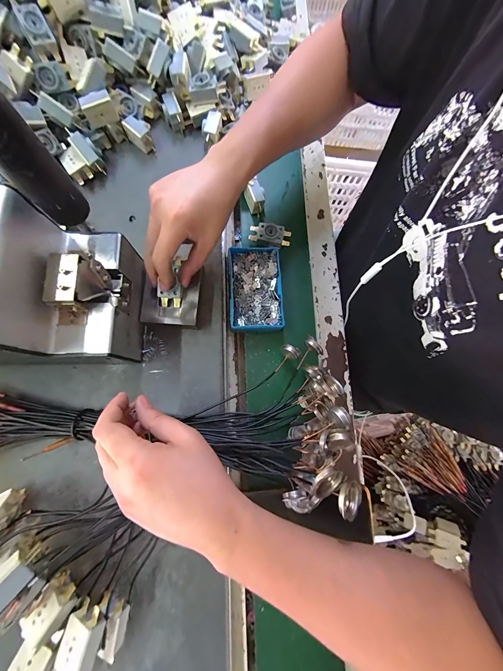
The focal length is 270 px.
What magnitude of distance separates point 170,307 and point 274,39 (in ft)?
1.591

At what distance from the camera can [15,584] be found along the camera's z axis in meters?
0.186

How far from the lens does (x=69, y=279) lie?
0.233m

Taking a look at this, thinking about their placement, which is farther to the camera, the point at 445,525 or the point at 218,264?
the point at 445,525

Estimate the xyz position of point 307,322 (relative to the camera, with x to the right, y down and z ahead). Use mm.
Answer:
(79, -19, 375)

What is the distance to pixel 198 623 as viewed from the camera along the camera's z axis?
277 mm

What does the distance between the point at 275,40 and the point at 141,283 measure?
47.2cm

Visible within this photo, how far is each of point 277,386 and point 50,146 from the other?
0.422m

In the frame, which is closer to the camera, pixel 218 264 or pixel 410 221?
pixel 410 221

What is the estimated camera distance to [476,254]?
198mm

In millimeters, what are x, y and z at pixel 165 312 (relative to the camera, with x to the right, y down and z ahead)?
(-102, -27, 314)

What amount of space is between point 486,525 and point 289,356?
0.734 feet

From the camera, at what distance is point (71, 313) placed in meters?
0.248

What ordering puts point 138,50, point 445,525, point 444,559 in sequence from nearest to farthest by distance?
point 138,50, point 444,559, point 445,525

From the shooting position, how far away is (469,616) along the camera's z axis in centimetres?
17.9

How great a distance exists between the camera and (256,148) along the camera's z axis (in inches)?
10.74

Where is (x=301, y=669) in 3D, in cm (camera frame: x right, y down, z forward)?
(7.1, 47.2, 37.7)

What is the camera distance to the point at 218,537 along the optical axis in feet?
0.618

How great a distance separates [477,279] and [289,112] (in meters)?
0.247

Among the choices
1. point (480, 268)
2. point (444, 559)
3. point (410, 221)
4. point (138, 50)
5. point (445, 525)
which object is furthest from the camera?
point (445, 525)

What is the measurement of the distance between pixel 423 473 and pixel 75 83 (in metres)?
0.845

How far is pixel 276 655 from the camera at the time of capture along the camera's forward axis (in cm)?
39.4

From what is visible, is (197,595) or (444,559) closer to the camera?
(197,595)
